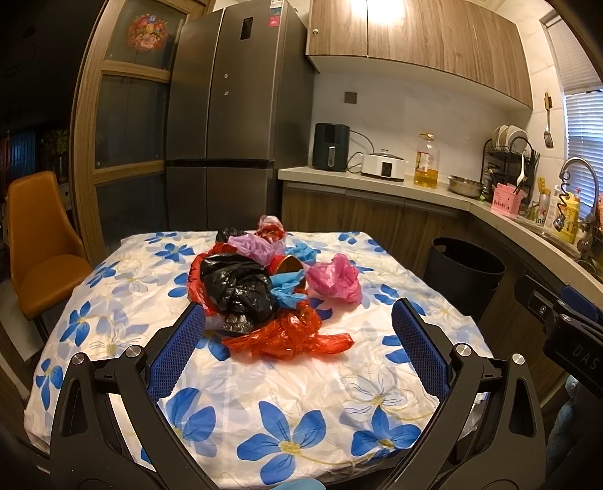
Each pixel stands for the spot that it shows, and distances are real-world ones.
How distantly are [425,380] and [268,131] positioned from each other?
3.436ft

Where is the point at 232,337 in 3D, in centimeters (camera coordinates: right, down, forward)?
(-8.0, 11.7, 25.2)

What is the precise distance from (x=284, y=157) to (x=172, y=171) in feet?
2.207

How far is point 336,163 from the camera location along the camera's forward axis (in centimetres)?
131.1

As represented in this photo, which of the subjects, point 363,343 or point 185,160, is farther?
point 185,160

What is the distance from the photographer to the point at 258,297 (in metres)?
0.276

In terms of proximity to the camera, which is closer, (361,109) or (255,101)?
(255,101)

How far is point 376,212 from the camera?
1060 mm

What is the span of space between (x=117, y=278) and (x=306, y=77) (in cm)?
144.7

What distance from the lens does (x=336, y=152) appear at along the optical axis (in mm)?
1298

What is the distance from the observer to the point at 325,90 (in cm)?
139.7

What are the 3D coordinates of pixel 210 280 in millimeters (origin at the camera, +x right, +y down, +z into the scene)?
(-106, 49, 260)

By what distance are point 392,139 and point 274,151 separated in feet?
2.872

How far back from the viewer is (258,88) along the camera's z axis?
2.884 ft

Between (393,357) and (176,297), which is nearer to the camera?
(393,357)

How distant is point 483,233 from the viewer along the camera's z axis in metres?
0.744

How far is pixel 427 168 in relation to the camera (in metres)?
1.184

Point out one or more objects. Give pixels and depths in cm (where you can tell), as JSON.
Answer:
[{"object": "flowered tablecloth", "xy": [264, 381], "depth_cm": 22.8}, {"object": "brown cup", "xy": [290, 266], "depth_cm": 36.2}, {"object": "black bag", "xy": [237, 287], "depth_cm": 27.1}, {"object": "pink bag", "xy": [334, 281], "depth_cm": 32.4}, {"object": "orange chair", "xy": [38, 241]}, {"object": "dark fridge", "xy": [226, 113], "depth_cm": 96.1}]
